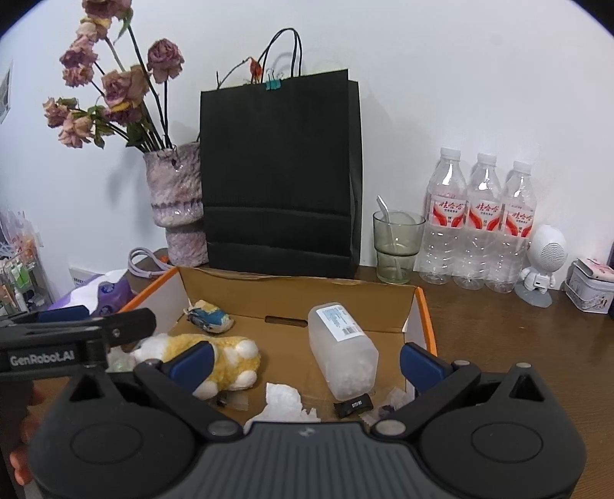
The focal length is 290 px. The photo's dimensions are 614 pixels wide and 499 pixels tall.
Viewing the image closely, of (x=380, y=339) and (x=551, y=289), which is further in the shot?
(x=551, y=289)

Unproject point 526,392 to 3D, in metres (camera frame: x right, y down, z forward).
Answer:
(0.069, 0.037, 0.065)

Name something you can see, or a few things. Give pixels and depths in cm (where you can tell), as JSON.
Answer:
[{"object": "open cardboard box", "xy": [292, 303], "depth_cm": 35.9}, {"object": "tin", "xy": [591, 286]}, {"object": "crumpled blue wrapper", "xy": [209, 317], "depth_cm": 35.3}, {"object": "glass", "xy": [397, 246]}, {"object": "black paper bag", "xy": [280, 173], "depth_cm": 38.9}, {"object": "white figurine", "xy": [543, 265], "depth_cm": 35.4}]

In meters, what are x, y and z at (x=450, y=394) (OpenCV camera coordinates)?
(0.040, 0.033, 0.067)

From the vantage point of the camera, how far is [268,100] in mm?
352

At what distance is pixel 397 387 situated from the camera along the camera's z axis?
0.873 feet

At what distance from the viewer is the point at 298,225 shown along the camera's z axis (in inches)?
16.29

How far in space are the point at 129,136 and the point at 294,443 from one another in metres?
0.56

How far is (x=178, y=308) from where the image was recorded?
0.38m

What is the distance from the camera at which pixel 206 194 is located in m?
0.44

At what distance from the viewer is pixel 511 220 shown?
35.5 centimetres

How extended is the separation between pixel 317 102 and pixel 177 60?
222 millimetres

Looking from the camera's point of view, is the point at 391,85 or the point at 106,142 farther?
the point at 106,142

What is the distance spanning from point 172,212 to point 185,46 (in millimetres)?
370

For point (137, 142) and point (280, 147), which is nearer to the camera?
point (280, 147)

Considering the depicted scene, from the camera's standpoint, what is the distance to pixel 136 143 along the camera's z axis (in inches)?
16.35

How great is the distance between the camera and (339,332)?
0.25m

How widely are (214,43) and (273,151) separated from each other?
0.31m
